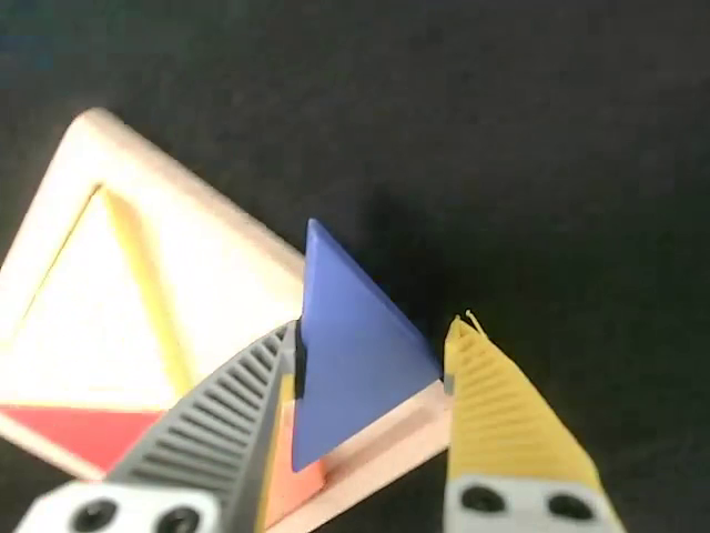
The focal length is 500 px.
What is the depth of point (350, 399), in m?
0.130
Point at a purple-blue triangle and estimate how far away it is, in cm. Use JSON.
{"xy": [371, 360], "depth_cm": 12.4}
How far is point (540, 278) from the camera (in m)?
0.121
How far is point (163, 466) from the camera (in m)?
0.081
